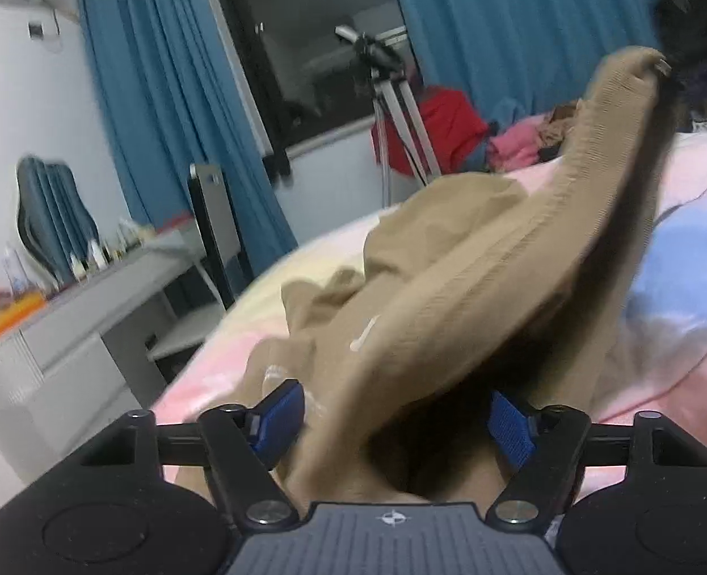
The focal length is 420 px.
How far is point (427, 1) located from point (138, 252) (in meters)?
1.401

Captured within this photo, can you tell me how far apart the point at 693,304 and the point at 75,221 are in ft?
6.018

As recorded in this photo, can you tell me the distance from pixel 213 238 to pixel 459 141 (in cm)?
83.9

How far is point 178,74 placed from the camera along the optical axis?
1.582m

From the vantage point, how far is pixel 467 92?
57.76 inches

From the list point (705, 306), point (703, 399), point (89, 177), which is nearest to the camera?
point (703, 399)

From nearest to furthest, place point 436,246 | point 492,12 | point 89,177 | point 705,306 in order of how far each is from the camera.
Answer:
point 705,306 < point 436,246 < point 492,12 < point 89,177

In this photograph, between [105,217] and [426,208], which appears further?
[105,217]

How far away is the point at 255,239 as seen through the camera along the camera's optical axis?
1.774 m

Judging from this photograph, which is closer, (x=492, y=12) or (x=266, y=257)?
(x=492, y=12)

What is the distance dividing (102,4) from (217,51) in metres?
0.815

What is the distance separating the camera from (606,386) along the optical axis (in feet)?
0.660

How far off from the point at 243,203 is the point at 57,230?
79.8 centimetres

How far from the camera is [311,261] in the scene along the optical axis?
62.9 cm

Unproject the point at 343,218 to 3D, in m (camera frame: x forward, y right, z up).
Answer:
(1.803, -0.047, 0.294)

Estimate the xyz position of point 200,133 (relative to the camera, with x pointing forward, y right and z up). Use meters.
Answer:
(1.661, -0.668, 0.655)

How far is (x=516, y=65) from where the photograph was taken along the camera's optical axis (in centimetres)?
139.4

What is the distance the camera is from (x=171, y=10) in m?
1.469

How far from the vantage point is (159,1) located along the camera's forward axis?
4.781ft

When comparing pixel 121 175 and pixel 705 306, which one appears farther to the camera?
pixel 121 175

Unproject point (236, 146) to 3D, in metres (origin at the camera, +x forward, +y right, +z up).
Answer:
(1.650, -0.494, 0.579)

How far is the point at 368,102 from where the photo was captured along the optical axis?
174.6 centimetres

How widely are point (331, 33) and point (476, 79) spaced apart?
0.721 metres
